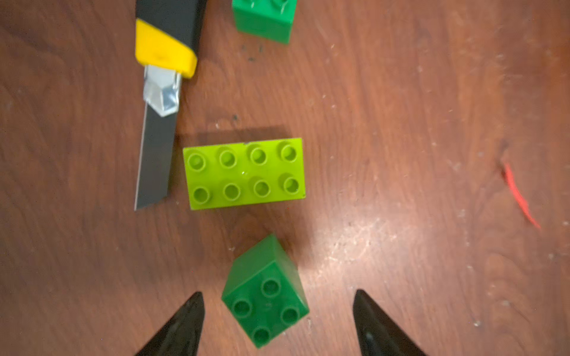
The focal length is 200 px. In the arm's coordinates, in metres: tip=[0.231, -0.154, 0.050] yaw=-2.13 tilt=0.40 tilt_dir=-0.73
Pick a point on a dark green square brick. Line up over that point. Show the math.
Dark green square brick: at (265, 305)
Going straight down, the gripper lands at: (281, 296)
Offset right in the image ≈ -0.007 m
Offset up in the image ≈ -0.003 m
Image right, in the arm's axes = (cos(yaw), sin(yaw)) = (cos(-2.13), sin(-2.13)) = (-0.531, -0.848)
Image up, in the arm's axes = (-sin(yaw), cos(yaw)) = (0.848, -0.531)
Move = offset right * image right + offset up * image up = -0.007 * (-0.531, -0.848) + (-0.003) * (0.848, -0.531) = (0.001, 0.008) m
Goal = tip + move = (0.231, -0.154) + (0.001, 0.008) = (0.232, -0.146) m
Distance to move = sqrt(0.001^2 + 0.008^2) = 0.008 m
Lined up already (within 0.02 m)? 0.008 < 0.02, so yes
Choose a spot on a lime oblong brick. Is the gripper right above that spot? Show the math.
Lime oblong brick: at (245, 174)
Going straight down, the gripper lands at: (281, 296)
Offset right in the image ≈ -0.017 m
Offset up in the image ≈ 0.054 m
Image right, in the arm's axes = (cos(yaw), sin(yaw)) = (cos(-2.13), sin(-2.13)) = (-0.531, -0.848)
Image up, in the arm's axes = (-sin(yaw), cos(yaw)) = (0.848, -0.531)
Move = offset right * image right + offset up * image up = -0.017 * (-0.531, -0.848) + 0.054 * (0.848, -0.531) = (0.055, -0.014) m
Goal = tip + move = (0.231, -0.154) + (0.055, -0.014) = (0.286, -0.168) m
Distance to move = sqrt(0.055^2 + (-0.014)^2) = 0.057 m
Lined up (within 0.02 m)? 0.057 >= 0.02, so no
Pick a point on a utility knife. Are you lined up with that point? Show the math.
Utility knife: at (166, 36)
Going straight down, the gripper lands at: (281, 296)
Offset right in the image ≈ -0.058 m
Offset up in the image ≈ 0.122 m
Image right, in the arm's axes = (cos(yaw), sin(yaw)) = (cos(-2.13), sin(-2.13)) = (-0.531, -0.848)
Image up, in the arm's axes = (-sin(yaw), cos(yaw)) = (0.848, -0.531)
Move = offset right * image right + offset up * image up = -0.058 * (-0.531, -0.848) + 0.122 * (0.848, -0.531) = (0.134, -0.016) m
Goal = tip + move = (0.231, -0.154) + (0.134, -0.016) = (0.365, -0.170) m
Distance to move = sqrt(0.134^2 + (-0.016)^2) = 0.135 m
Lined up (within 0.02 m)? 0.135 >= 0.02, so no
